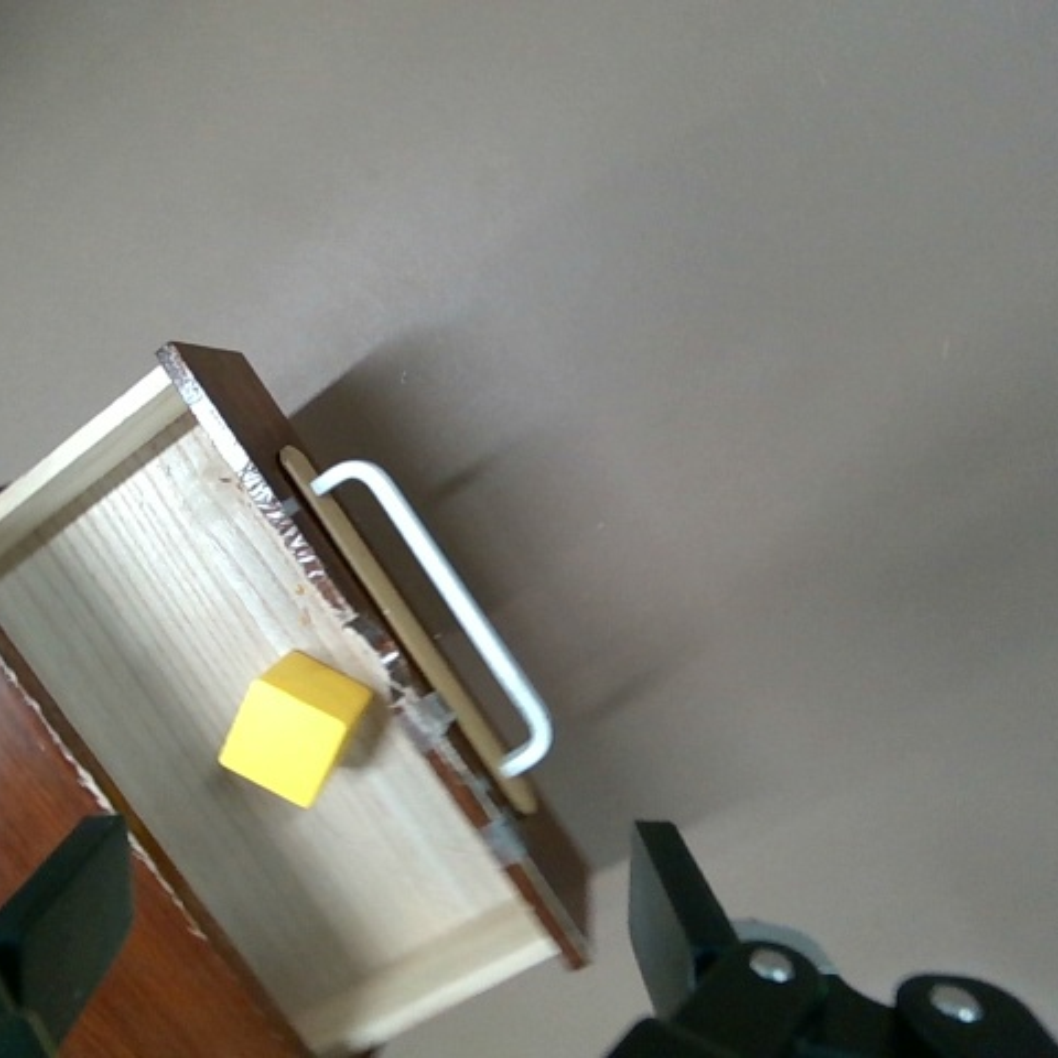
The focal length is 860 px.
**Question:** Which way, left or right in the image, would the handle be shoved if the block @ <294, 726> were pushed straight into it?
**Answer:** Right.

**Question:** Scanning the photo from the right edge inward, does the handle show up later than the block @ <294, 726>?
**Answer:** No.

